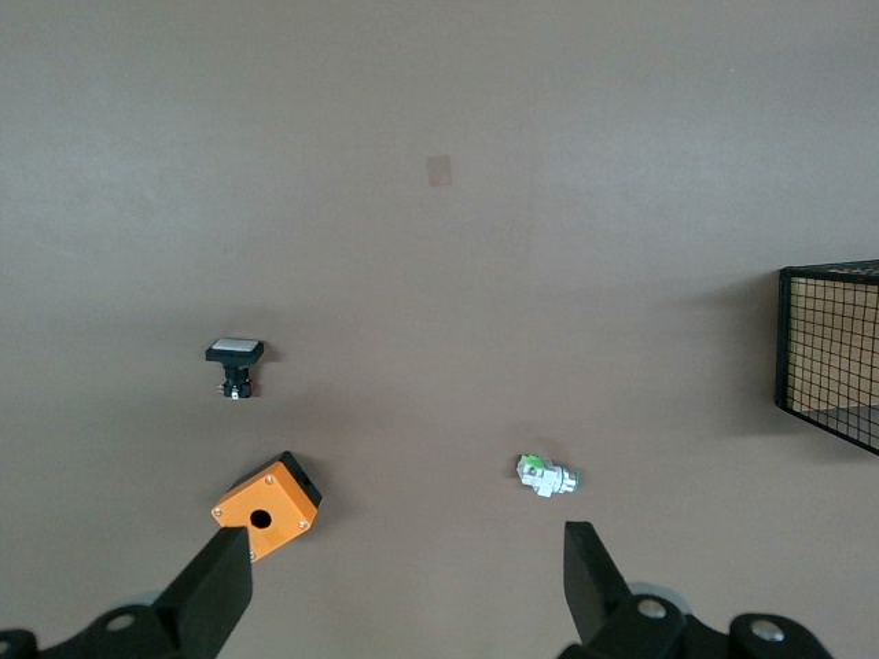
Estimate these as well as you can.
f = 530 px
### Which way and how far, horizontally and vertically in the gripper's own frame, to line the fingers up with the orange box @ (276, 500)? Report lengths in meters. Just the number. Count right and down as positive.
[-0.160, 0.137]

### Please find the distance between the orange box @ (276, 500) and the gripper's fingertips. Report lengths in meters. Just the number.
0.419

